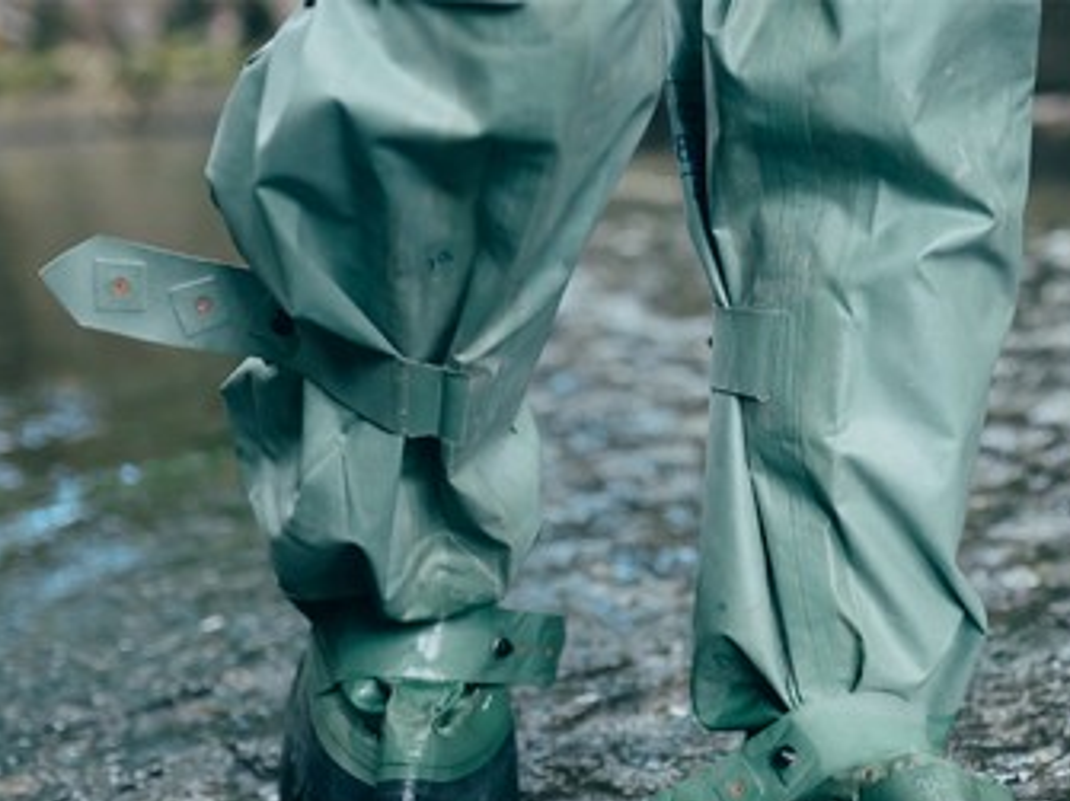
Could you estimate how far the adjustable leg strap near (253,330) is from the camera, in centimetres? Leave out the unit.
126.5

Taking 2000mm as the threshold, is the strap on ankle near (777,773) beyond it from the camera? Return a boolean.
false

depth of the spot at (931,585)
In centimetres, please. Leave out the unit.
133.1

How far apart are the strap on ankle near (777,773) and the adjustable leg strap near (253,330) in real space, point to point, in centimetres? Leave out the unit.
31.5

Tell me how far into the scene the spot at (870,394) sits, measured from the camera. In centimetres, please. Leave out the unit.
131.1

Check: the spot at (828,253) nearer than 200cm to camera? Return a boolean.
true

